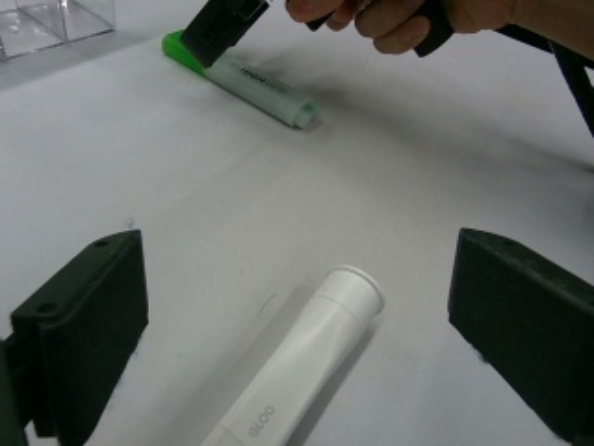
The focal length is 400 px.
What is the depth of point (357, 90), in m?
0.308
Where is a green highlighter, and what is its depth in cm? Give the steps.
Location: (284, 103)
Edges: (232, 91), (246, 65)
Size in the image = sqrt((246 - 232)^2 + (91 - 65)^2) = 30 px
Physical size ≈ 2.0 cm
Depth = focal length * physical size / size in the image = 400 * 2.0 / 30 = 26.7 cm
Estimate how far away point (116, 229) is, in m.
0.181
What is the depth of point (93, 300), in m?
0.071
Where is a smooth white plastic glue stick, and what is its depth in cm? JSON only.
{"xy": [262, 417], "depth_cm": 12.2}
